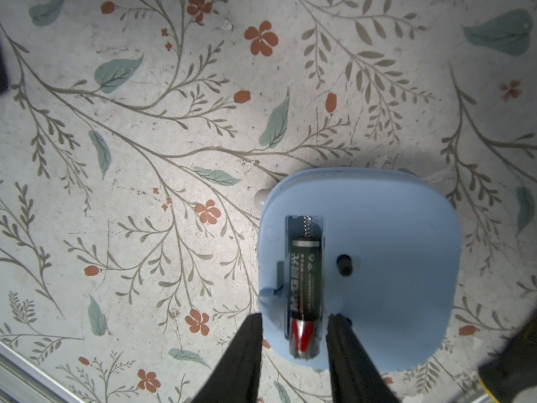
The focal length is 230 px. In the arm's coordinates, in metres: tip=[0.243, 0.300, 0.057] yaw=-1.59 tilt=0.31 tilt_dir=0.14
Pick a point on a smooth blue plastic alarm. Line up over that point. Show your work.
Smooth blue plastic alarm: at (385, 278)
Where the gripper would land: (298, 323)
Offset right in the picture ≈ 0.038 m
Offset up in the picture ≈ 0.017 m
Picture right, in the arm's axes = (cos(yaw), sin(yaw)) = (cos(-1.59), sin(-1.59)) = (-0.019, -1.000)
Picture up, in the arm's axes = (-sin(yaw), cos(yaw)) = (1.000, -0.019)
Move = offset right × picture right + offset up × picture up = 0.038 × (-0.019, -1.000) + 0.017 × (1.000, -0.019) = (0.016, -0.038) m
Target = tip + move = (0.243, 0.300) + (0.016, -0.038) = (0.259, 0.262) m
Length of the move = √(0.016² + (-0.038)²) = 0.041 m
Lined up already (within 0.02 m)? 0.041 ≥ 0.02, so no
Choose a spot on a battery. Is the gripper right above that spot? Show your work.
Battery: at (304, 278)
Where the gripper would land: (298, 323)
Offset right in the picture ≈ 0.003 m
Offset up in the picture ≈ 0.018 m
Picture right, in the arm's axes = (cos(yaw), sin(yaw)) = (cos(-1.59), sin(-1.59)) = (-0.019, -1.000)
Picture up, in the arm's axes = (-sin(yaw), cos(yaw)) = (1.000, -0.019)
Move = offset right × picture right + offset up × picture up = 0.003 × (-0.019, -1.000) + 0.018 × (1.000, -0.019) = (0.018, -0.003) m
Target = tip + move = (0.243, 0.300) + (0.018, -0.003) = (0.261, 0.297) m
Length of the move = √(0.018² + (-0.003)²) = 0.018 m
Lined up (within 0.02 m)? 0.018 < 0.02, so yes
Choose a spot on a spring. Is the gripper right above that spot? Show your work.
Spring: at (307, 225)
Where the gripper would land: (298, 323)
Offset right in the picture ≈ 0.003 m
Offset up in the picture ≈ 0.038 m
Picture right, in the arm's axes = (cos(yaw), sin(yaw)) = (cos(-1.59), sin(-1.59)) = (-0.019, -1.000)
Picture up, in the arm's axes = (-sin(yaw), cos(yaw)) = (1.000, -0.019)
Move = offset right × picture right + offset up × picture up = 0.003 × (-0.019, -1.000) + 0.038 × (1.000, -0.019) = (0.038, -0.004) m
Target = tip + move = (0.243, 0.300) + (0.038, -0.004) = (0.281, 0.296) m
Length of the move = √(0.038² + (-0.004)²) = 0.038 m
Lined up (within 0.02 m)? 0.038 ≥ 0.02, so no
